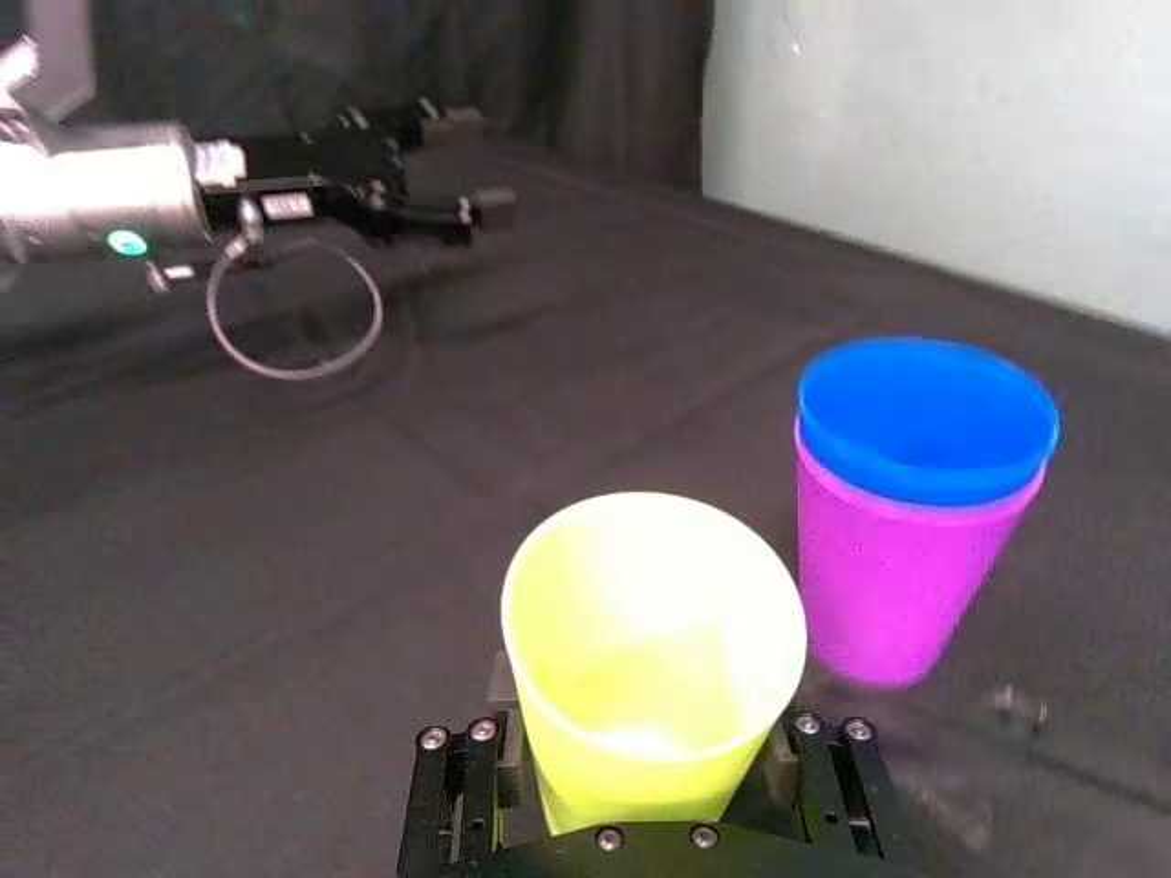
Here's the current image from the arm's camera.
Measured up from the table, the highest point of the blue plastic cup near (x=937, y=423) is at 9.4 centimetres.
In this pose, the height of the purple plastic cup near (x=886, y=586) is 8.0 centimetres.
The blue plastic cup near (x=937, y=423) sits 21.6 centimetres from the camera.
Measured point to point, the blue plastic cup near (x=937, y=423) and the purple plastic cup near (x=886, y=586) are 5.7 centimetres apart.
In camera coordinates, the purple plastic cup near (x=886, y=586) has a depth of 19.2 centimetres.
